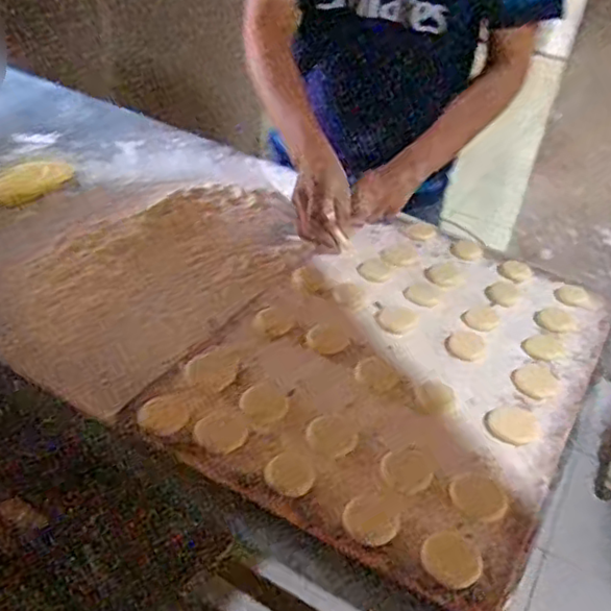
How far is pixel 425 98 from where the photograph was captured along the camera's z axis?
1.169 metres

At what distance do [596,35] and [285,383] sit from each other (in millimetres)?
1533

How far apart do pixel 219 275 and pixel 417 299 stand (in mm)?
289

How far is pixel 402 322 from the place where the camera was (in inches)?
34.83

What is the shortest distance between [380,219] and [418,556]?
601 mm

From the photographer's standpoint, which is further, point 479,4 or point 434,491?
point 479,4

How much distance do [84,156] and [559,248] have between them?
1545mm

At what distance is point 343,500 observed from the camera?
644 millimetres

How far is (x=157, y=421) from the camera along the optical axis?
2.335ft

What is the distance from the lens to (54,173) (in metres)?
1.138

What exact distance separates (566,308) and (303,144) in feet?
1.479

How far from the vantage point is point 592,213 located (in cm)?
207.0

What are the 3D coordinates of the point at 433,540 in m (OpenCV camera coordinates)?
(0.119, 0.218, 0.607)

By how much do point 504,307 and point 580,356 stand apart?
0.403ft

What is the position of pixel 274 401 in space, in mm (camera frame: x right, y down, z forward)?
(-35, 109, 747)

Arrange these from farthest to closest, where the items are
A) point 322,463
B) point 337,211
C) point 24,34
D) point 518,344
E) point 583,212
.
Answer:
point 583,212 → point 24,34 → point 337,211 → point 518,344 → point 322,463

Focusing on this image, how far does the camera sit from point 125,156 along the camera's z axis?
1243mm

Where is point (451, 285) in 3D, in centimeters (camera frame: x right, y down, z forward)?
(21.4, -2.9, 96.5)

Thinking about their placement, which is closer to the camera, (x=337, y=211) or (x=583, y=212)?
(x=337, y=211)

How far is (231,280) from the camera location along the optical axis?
3.200ft

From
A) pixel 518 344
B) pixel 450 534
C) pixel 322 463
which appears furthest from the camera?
pixel 518 344

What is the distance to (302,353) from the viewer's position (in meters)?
0.813

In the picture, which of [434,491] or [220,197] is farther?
[220,197]
